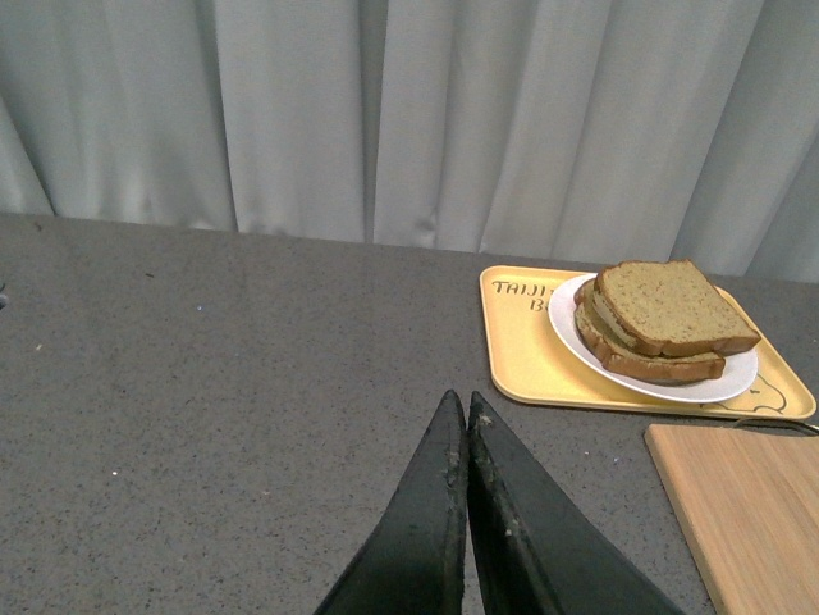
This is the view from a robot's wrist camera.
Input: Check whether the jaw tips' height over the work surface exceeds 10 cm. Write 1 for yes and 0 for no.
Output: 1
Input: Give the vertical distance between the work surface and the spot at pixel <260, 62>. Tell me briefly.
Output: It's 22.0 cm up.
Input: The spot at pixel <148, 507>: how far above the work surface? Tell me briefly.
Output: Its height is 0.0 cm.
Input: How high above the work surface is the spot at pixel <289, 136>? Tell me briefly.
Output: Its height is 14.0 cm.
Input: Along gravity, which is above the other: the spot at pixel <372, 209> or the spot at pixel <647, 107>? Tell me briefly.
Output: The spot at pixel <647, 107> is higher.
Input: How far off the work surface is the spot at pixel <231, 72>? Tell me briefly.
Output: It's 20.7 cm up.
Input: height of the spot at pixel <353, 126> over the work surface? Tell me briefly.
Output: Its height is 15.7 cm.
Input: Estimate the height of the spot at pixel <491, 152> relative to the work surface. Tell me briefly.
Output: Its height is 14.0 cm.
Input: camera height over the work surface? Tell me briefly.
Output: It's 32.9 cm up.
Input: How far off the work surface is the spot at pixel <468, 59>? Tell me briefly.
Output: Its height is 23.9 cm.
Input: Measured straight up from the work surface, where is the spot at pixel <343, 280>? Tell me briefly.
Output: Its height is 0.0 cm.
